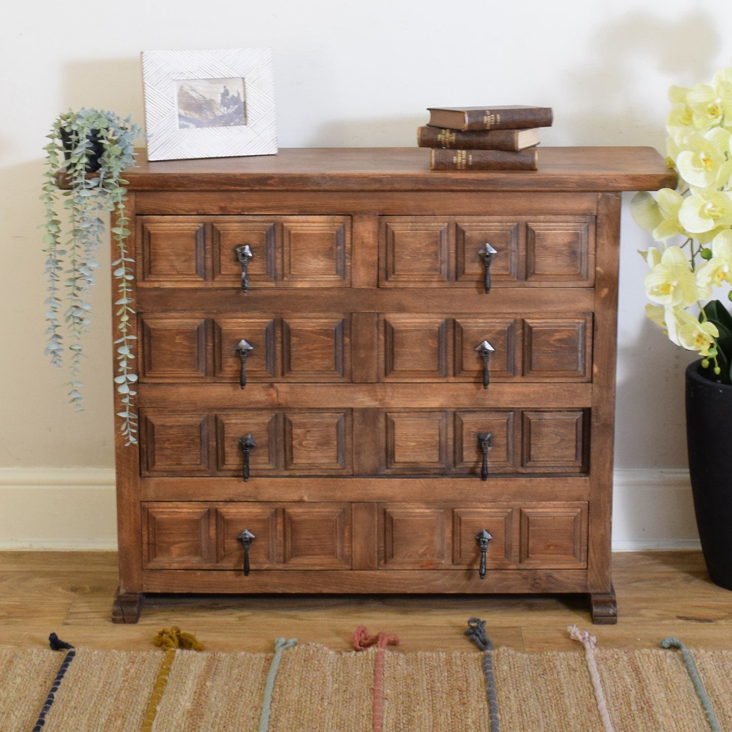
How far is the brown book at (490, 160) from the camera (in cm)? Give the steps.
Edges: (430, 158), (538, 158)
Actual size: about 21.3 cm
Apparent size = 538 - 430 = 108 px
Focal length: about 990 px
Depth = focal length * actual size / apparent size = 990 * 21.3 / 108 = 195.2 cm
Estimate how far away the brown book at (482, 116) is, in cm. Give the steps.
Edges: (429, 119), (553, 116)
Actual size: about 24.2 cm
Apparent size = sqrt((553 - 429)^2 + (119 - 116)^2) = 124 px
Depth = focal length * actual size / apparent size = 990 * 24.2 / 124 = 193.2 cm
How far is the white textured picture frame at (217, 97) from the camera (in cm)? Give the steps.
Edges: (144, 103), (274, 103)
Actual size: about 27.4 cm
Apparent size = 274 - 144 = 130 px
Depth = focal length * actual size / apparent size = 990 * 27.4 / 130 = 208.7 cm
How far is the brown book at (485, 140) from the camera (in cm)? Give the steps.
Edges: (417, 136), (539, 140)
Actual size: about 24.2 cm
Apparent size = sqrt((539 - 417)^2 + (140 - 136)^2) = 122 px
Depth = focal length * actual size / apparent size = 990 * 24.2 / 122 = 196.4 cm
